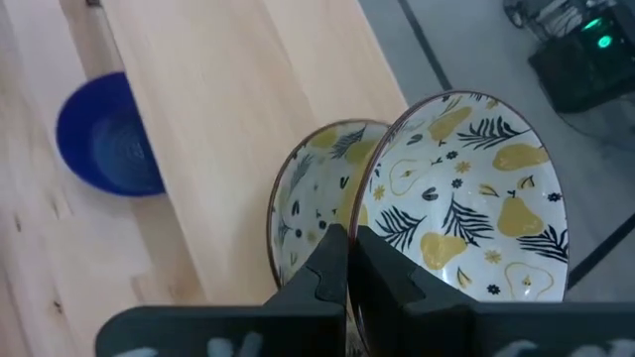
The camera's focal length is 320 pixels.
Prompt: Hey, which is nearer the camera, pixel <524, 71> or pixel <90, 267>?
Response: Pixel <90, 267>.

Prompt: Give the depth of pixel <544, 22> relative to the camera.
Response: 84.1 inches.

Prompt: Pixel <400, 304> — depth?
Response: 2.4 inches.

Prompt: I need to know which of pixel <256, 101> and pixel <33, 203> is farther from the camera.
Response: Pixel <33, 203>.

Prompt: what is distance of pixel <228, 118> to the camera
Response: 7.7 inches.

